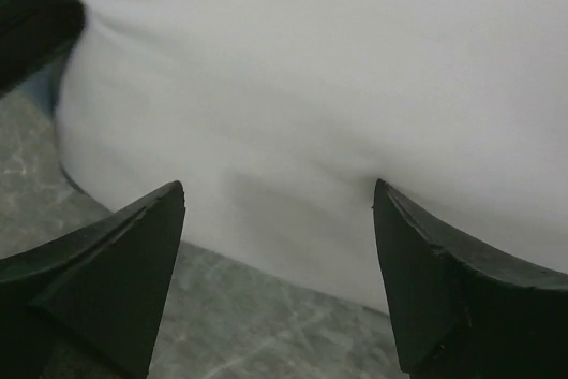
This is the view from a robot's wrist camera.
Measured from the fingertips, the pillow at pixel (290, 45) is 6.1cm away.
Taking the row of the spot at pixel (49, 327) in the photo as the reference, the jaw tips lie above it.
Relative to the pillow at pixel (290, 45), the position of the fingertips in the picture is lower.
